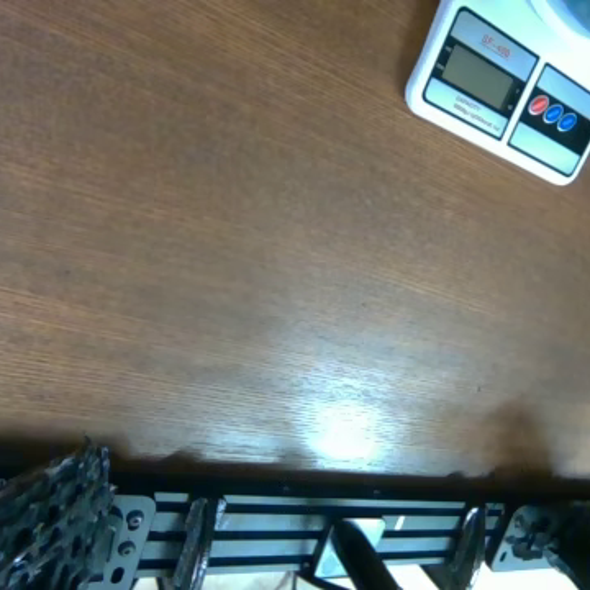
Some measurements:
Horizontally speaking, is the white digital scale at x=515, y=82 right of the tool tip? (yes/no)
Yes.
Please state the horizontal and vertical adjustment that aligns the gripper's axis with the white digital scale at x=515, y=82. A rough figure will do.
Go 0.09 meters right and 0.05 meters up.
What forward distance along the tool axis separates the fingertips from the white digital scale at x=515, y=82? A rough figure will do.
About 0.29 meters along the axis.
